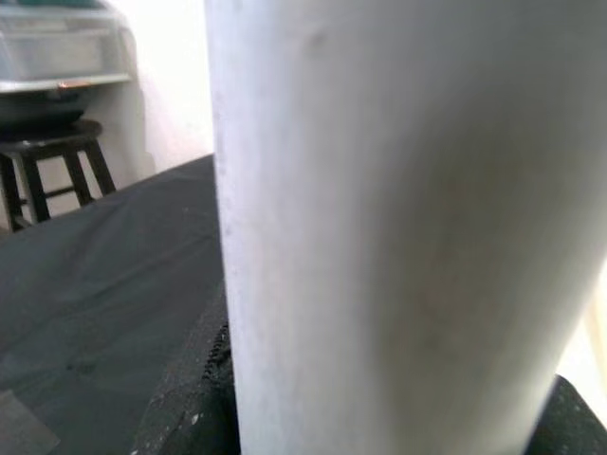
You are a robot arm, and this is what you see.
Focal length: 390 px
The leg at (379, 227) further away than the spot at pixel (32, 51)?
No
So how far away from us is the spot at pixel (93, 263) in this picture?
About 381 millimetres
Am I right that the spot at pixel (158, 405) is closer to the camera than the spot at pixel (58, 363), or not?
Yes
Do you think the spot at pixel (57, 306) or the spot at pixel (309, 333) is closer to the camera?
The spot at pixel (309, 333)
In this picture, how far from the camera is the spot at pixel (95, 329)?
About 304 millimetres
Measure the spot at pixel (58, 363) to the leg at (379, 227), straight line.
About 311 millimetres
